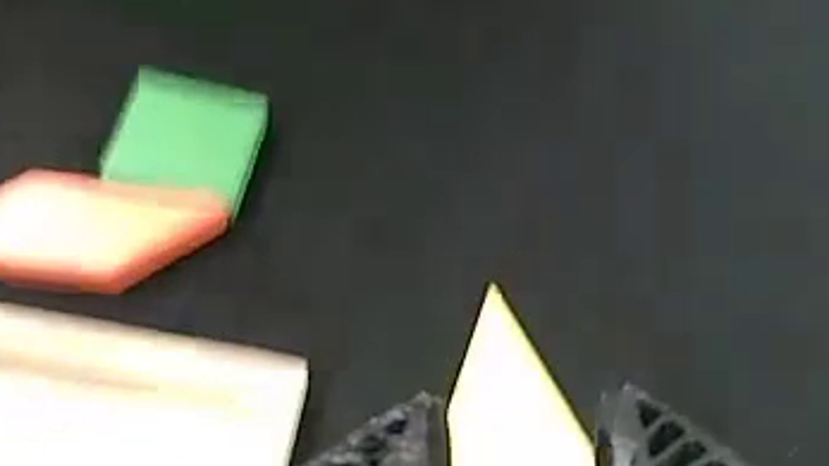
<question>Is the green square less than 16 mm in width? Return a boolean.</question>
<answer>False</answer>
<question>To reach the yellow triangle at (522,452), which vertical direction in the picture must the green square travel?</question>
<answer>down</answer>
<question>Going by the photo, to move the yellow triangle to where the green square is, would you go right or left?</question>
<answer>left</answer>
